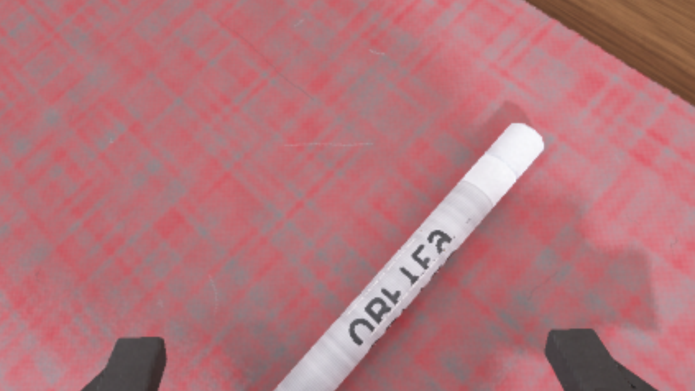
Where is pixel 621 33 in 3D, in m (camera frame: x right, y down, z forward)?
(0.130, -0.077, 0.275)

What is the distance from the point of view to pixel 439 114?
0.169 metres

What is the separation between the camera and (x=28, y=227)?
0.169m

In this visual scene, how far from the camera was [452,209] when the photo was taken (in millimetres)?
148

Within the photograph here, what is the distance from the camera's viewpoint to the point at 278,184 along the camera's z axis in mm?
166

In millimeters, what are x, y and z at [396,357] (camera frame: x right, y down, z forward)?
(12, 41, 148)

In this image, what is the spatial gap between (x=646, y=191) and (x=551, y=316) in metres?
0.043

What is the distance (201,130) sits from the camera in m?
0.174

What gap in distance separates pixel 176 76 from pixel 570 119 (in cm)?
12.1

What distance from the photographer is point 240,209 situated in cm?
16.5

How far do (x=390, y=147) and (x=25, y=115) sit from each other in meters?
0.120

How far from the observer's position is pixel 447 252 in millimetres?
147

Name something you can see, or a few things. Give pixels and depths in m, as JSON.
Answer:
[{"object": "pen", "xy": [385, 298], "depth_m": 0.142}]

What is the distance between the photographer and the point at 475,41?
0.176 m
